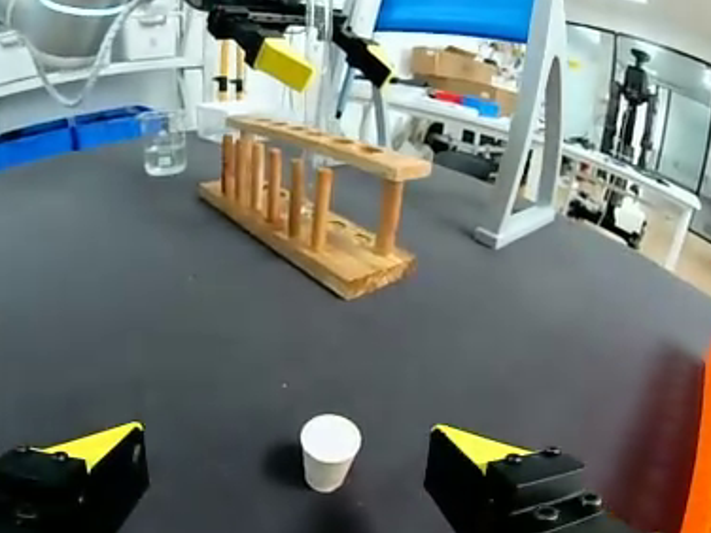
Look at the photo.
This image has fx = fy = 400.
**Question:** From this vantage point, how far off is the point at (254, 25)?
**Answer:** The depth is 0.241m.

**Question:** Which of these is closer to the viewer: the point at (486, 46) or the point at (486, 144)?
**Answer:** The point at (486, 144).

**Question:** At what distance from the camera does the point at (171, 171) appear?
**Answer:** Depth: 0.476m.

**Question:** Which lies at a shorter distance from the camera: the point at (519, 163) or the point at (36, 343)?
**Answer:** Looks like the point at (36, 343).

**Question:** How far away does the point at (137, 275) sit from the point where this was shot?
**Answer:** The point at (137, 275) sits about 0.255m away.

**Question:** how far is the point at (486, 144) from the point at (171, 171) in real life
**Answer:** Straight line: 3.312m.

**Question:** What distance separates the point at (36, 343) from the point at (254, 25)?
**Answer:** About 0.256m apart.

